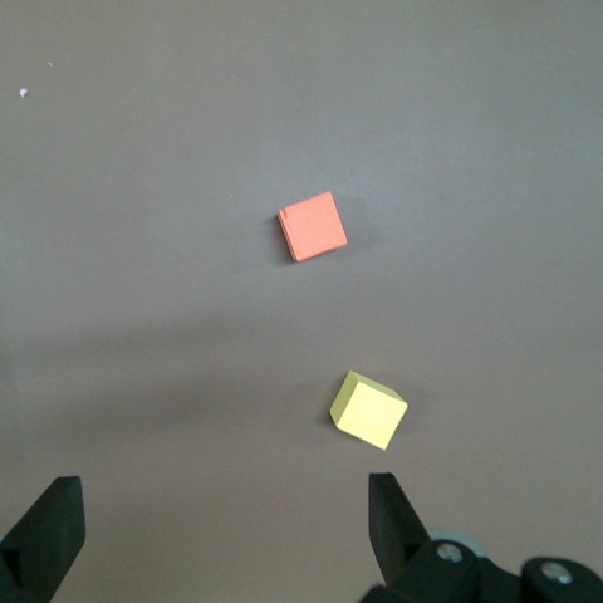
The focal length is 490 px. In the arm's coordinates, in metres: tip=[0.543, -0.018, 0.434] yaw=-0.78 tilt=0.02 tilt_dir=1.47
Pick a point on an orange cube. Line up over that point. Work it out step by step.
Orange cube: at (310, 222)
Spot straight below the gripper: (252, 317)
Offset right in the image ≈ 0.066 m
Offset up in the image ≈ 0.110 m
Image right, in the arm's axes = (cos(yaw), sin(yaw)) = (cos(-0.78), sin(-0.78)) = (0.711, -0.703)
Image up, in the arm's axes = (-sin(yaw), cos(yaw)) = (0.703, 0.711)
Move = offset right × image right + offset up × image up = 0.066 × (0.711, -0.703) + 0.110 × (0.703, 0.711) = (0.124, 0.032) m
Target = tip + move = (0.543, -0.018) + (0.124, 0.032) = (0.667, 0.014) m
Distance to move = √(0.124² + 0.032²) = 0.128 m
Lined up to begin with (within 0.02 m)? 0.128 ≥ 0.02, so no
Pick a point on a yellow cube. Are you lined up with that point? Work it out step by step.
Yellow cube: at (366, 408)
Spot straight below the gripper: (252, 317)
Offset right in the image ≈ 0.129 m
Offset up in the image ≈ -0.100 m
Image right, in the arm's axes = (cos(yaw), sin(yaw)) = (cos(-0.78), sin(-0.78)) = (0.711, -0.703)
Image up, in the arm's axes = (-sin(yaw), cos(yaw)) = (0.703, 0.711)
Move = offset right × image right + offset up × image up = 0.129 × (0.711, -0.703) + (-0.100) × (0.703, 0.711) = (0.021, -0.162) m
Target = tip + move = (0.543, -0.018) + (0.021, -0.162) = (0.564, -0.180) m
Distance to move = √(0.021² + (-0.162)²) = 0.163 m
Lined up (within 0.02 m)? 0.163 ≥ 0.02, so no
